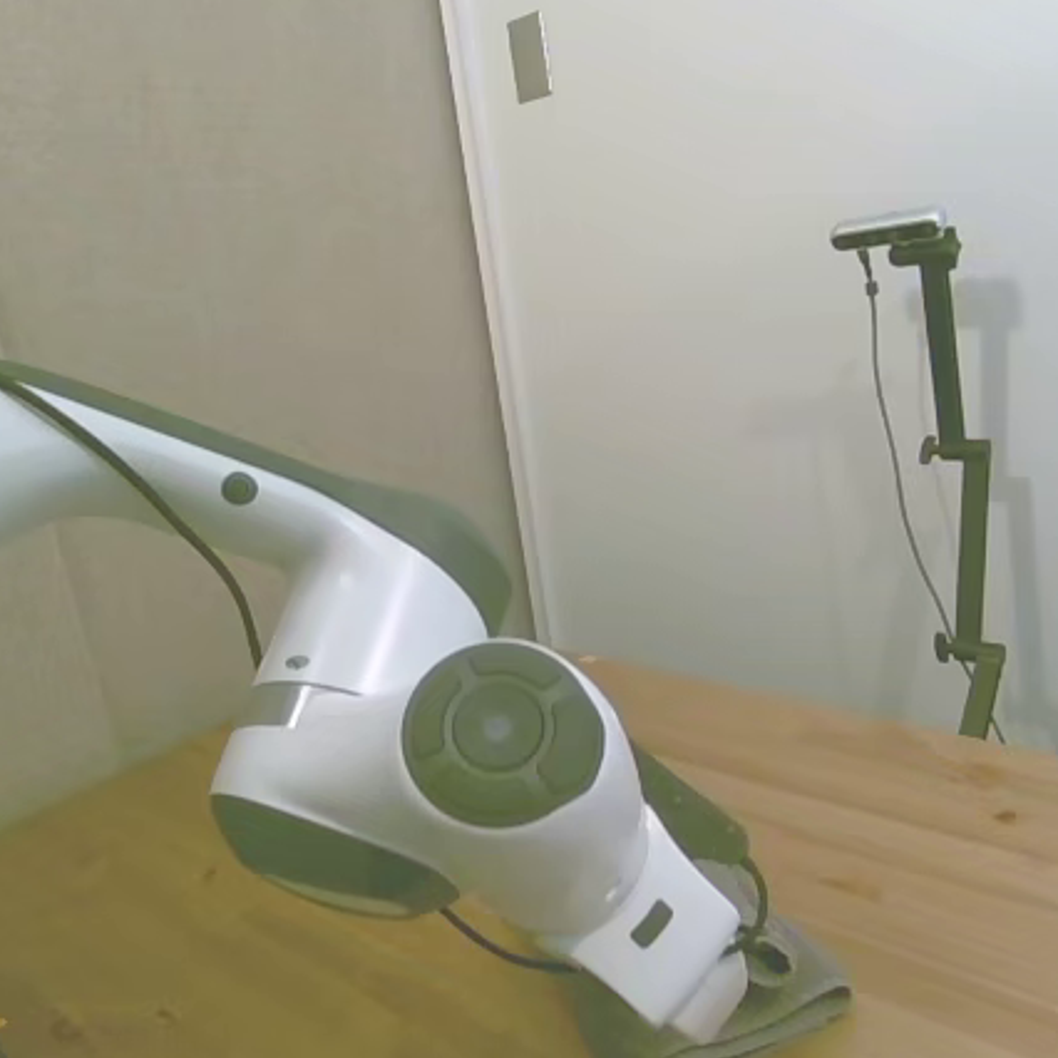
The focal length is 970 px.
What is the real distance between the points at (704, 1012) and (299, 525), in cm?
29.2
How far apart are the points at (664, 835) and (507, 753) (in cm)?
15.0
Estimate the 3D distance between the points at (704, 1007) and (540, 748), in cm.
20.1
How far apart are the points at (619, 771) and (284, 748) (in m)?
0.13
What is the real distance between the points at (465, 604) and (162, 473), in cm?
13.7
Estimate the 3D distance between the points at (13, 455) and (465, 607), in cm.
18.5
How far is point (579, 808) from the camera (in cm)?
33.9
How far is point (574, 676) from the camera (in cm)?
35.7
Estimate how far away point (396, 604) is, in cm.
41.5
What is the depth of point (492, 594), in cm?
45.1
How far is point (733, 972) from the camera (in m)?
0.46
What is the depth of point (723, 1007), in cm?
47.1
